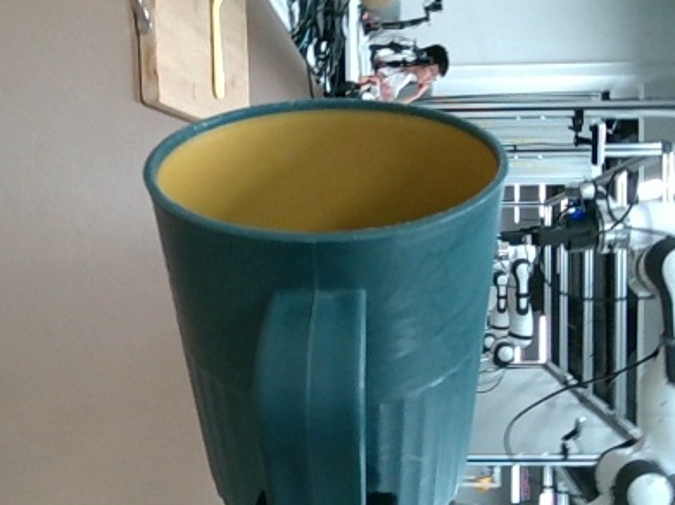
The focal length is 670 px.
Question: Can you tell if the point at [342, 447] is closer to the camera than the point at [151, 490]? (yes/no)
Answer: yes

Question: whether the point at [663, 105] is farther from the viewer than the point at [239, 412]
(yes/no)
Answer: yes

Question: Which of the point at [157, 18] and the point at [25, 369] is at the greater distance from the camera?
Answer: the point at [157, 18]

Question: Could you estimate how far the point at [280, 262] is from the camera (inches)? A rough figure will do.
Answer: 5in

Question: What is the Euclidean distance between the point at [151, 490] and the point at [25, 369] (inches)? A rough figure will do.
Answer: 10in

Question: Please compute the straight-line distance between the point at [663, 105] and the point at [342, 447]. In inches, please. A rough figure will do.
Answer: 76in

